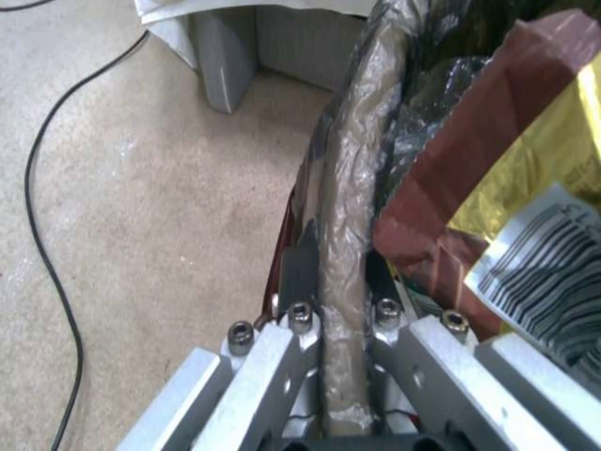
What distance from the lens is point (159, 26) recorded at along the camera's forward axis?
45.2cm

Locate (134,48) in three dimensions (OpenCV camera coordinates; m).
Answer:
(-0.374, -0.308, 0.688)

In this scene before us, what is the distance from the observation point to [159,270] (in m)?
0.446

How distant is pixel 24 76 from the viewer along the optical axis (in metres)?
0.627

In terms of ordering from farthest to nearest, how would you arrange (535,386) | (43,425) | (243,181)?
1. (243,181)
2. (43,425)
3. (535,386)

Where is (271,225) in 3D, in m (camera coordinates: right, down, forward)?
(-0.045, -0.005, 0.489)

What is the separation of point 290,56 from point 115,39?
41.9cm

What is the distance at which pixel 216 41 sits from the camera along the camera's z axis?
51.5cm

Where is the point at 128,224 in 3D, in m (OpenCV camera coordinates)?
(-0.268, -0.005, 0.477)

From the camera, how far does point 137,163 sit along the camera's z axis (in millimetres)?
534

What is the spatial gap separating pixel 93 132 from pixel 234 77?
27.3cm

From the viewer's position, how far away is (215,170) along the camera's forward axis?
0.536m

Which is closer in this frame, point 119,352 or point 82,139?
point 119,352

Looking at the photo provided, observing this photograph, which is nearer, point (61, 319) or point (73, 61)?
point (61, 319)

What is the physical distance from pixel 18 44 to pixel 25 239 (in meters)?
0.448

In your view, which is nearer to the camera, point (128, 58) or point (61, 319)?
point (61, 319)

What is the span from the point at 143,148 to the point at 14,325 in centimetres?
27.0

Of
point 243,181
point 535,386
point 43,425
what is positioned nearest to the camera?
point 535,386

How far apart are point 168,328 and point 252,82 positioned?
16.18 inches

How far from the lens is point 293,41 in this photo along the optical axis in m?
0.614

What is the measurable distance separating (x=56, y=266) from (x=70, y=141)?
0.205 meters

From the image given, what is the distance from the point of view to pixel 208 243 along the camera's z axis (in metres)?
0.469

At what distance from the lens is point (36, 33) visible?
27.82 inches
